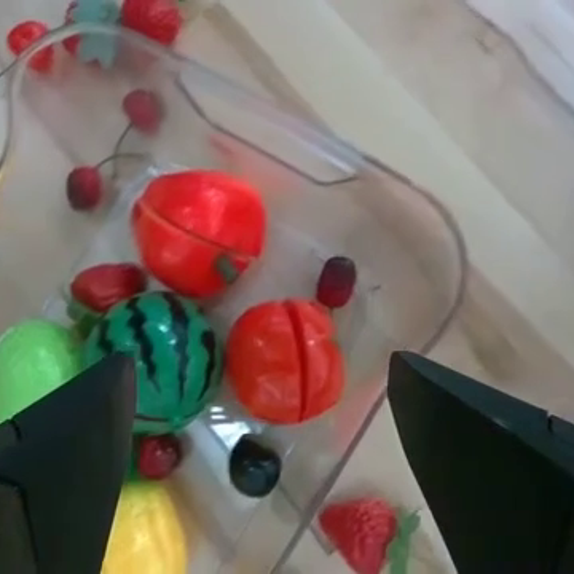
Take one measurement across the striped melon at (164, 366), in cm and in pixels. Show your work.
True size ≈ 5.7 cm
Opposite edges: (115, 305), (201, 412)
Apparent size = √((201 − 115)² + (412 − 305)²) = 137 px
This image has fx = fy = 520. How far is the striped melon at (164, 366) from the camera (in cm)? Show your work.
Distance = focal length × true size / apparent size = 520 × 5.7 / 137 = 21.6 cm
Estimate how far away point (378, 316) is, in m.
0.258
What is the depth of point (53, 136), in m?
0.293
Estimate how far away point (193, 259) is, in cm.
22.2
